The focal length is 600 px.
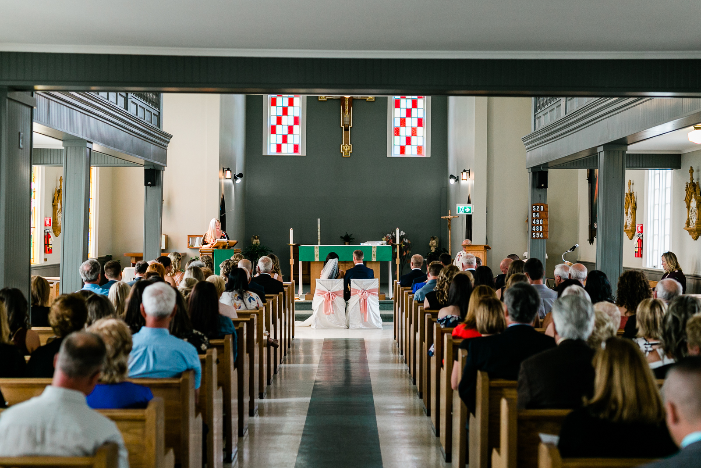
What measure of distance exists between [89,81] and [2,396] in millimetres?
3219

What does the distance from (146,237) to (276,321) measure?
195 inches

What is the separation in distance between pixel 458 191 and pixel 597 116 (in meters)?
7.67

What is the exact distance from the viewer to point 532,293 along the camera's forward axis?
3.02m

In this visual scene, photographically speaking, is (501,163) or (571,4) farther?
(501,163)

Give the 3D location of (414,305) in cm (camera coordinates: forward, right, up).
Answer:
(602, 65, -72)

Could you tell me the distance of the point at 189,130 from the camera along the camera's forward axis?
44.6 ft

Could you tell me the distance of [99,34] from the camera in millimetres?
4617

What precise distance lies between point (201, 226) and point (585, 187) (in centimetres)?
887

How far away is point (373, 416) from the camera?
4809 millimetres

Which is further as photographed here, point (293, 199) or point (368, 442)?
point (293, 199)

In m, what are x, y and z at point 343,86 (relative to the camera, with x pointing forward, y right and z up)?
(5.05, -0.06, 1.24)

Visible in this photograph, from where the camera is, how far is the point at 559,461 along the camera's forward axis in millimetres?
1758

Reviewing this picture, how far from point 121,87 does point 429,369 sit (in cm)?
353

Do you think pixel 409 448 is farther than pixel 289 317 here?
No

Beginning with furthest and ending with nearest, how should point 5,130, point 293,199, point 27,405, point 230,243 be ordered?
point 293,199, point 230,243, point 5,130, point 27,405

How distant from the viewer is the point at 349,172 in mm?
16734

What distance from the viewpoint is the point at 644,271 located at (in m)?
11.6

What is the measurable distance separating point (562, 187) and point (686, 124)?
27.2 feet

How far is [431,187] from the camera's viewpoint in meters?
16.7

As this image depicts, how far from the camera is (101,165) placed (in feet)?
33.8

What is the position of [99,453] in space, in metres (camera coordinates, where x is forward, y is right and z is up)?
(1.69, -0.71, -0.62)

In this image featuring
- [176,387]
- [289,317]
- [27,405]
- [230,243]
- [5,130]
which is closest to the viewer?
[27,405]
